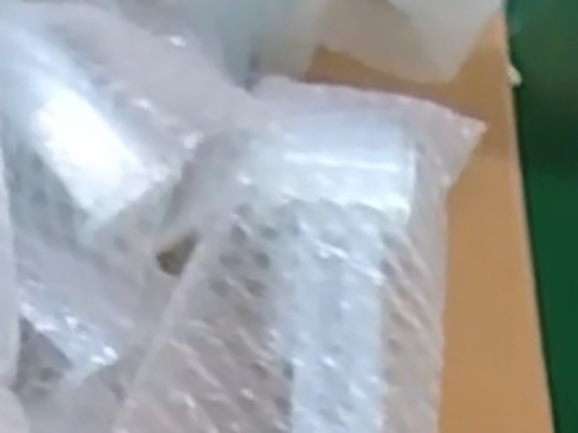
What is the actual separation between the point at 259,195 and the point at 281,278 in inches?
1.20

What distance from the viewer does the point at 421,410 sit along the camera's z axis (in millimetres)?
423

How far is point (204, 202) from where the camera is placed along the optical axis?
1.445 ft

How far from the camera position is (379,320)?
0.434 m

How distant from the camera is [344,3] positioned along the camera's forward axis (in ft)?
2.028

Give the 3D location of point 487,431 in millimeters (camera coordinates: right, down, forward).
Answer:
(68, 73, 471)

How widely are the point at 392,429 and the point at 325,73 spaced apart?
8.66 inches

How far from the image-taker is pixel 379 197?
1.491 ft

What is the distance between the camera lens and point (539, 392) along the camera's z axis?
484mm

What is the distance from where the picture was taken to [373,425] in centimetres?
40.8

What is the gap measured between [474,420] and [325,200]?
97 mm

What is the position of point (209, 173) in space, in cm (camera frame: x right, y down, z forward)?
(-2.6, -1.4, 44.8)

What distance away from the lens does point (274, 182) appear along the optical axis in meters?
0.438

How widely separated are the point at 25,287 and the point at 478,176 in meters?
0.214

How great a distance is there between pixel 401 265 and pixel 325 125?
0.180 ft

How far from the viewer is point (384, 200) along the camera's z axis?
0.454m

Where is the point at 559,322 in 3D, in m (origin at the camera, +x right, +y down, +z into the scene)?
(0.290, 0.114, 1.481)

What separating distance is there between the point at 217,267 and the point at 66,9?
104mm
